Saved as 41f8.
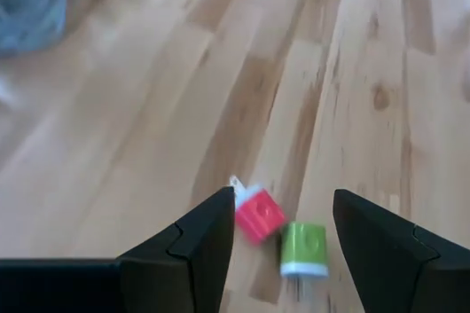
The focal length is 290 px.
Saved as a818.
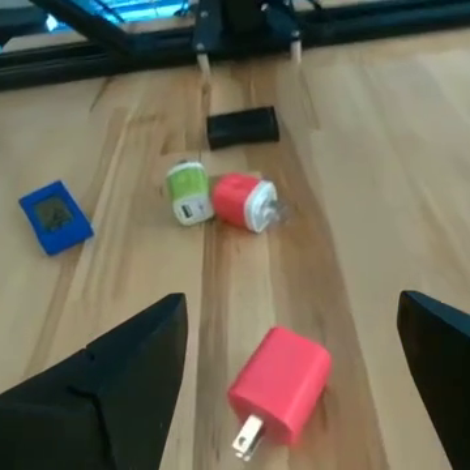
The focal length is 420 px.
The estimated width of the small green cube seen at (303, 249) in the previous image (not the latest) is 3 cm.
